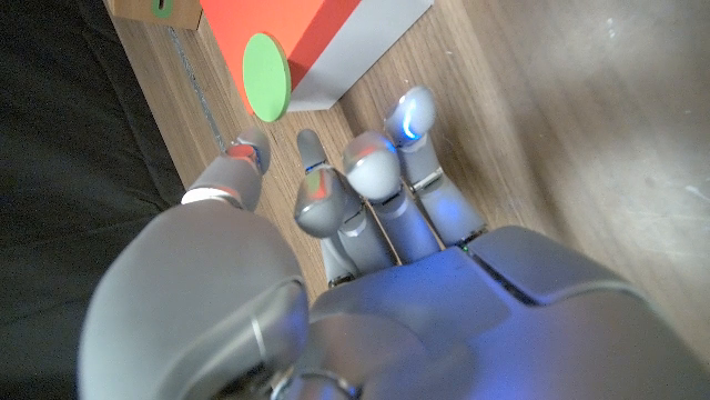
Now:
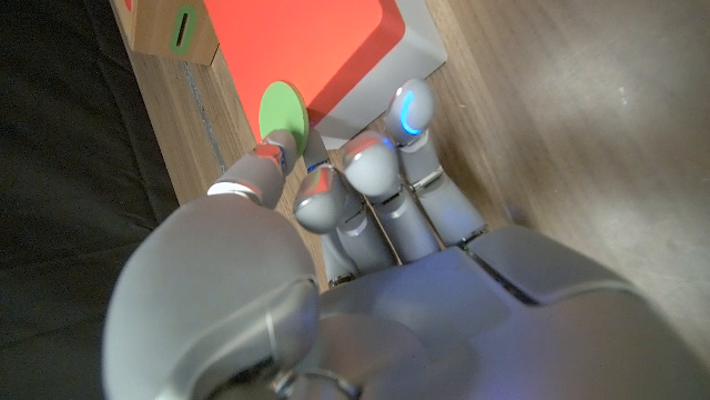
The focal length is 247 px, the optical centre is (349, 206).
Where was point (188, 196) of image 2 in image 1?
[188, 170]
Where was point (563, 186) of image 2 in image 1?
[548, 130]
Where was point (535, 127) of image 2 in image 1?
[522, 69]
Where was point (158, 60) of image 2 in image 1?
[144, 28]
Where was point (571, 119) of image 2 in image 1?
[558, 58]
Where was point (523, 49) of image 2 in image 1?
out of view
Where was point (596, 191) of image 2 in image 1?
[580, 133]
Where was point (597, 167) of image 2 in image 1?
[582, 107]
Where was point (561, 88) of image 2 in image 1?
[549, 24]
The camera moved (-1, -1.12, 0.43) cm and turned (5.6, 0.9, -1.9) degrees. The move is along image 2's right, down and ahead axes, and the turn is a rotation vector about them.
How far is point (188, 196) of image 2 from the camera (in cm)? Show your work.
In image 1: (188, 170)
Lens distortion: small
Without the rotation = (188, 170) rotated by (-5.6, -0.9, 1.9) degrees = (185, 189)
Shift in y = 189 − 196 = -7 px, too small to triangulate
Depth ≈ 52.5 cm
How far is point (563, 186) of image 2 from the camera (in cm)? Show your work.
In image 1: (548, 130)
Lens distortion: small
Without the rotation = (548, 130) rotated by (-5.6, -0.9, 1.9) degrees = (539, 163)
Shift in x = 539 − 563 = -24 px
Pixels from centre = 539 − 349 = 190 px
Depth = (focal length × move right − pixels from centre × move ahead) ÷ shift = (247 × (-1) − 190 × 0.43) ÷ (-24) = (-247 − 81.7) ÷ (-24) = -328.7 ÷ (-24) = 13.7 cm
